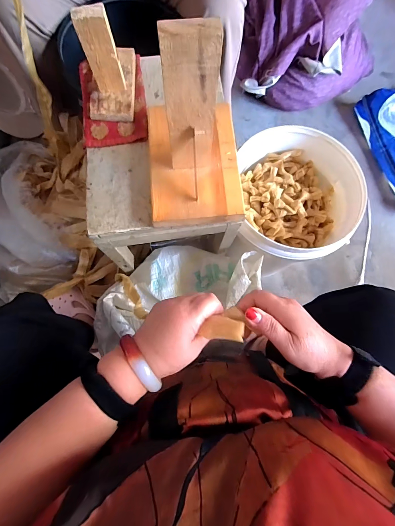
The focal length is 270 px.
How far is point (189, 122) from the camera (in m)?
0.267
